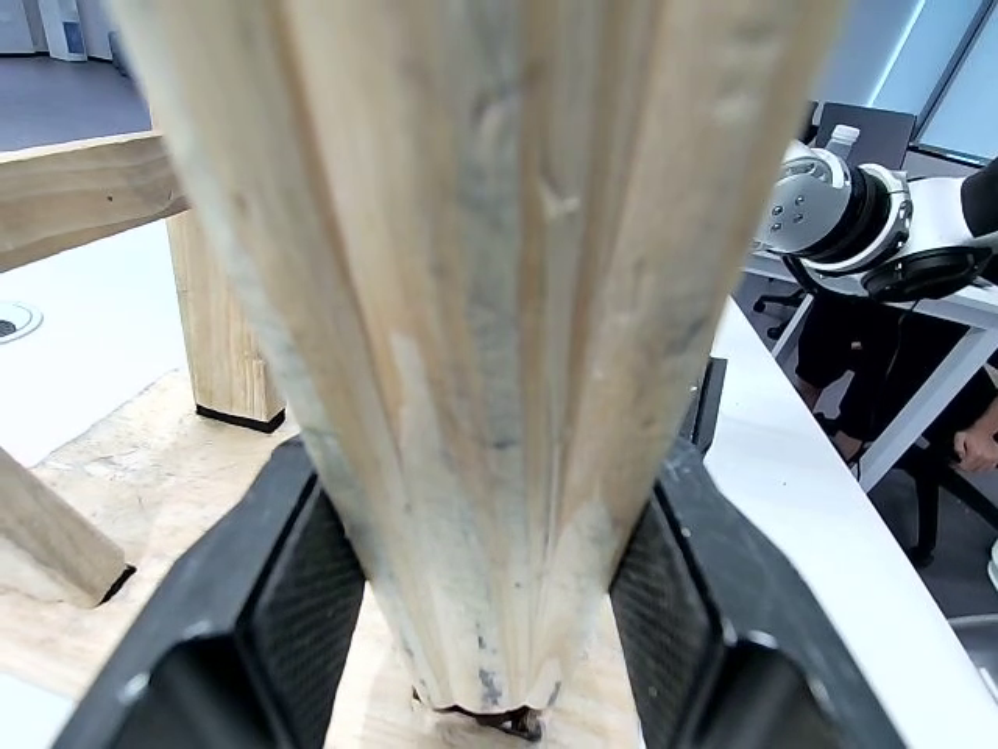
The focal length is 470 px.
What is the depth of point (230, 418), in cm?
25.0
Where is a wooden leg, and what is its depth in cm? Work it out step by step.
Pixel: (230, 378)
Opposite edges: (170, 245), (250, 428)
Span in pixels = √((250 − 170)² + (428 − 245)²) = 200 px
Real span ≈ 9.3 cm
Distance from the camera = focal length × real span ÷ span in pixels = 470 × 9.3 ÷ 200 = 21.9 cm
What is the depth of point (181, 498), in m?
0.210
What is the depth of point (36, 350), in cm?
26.7
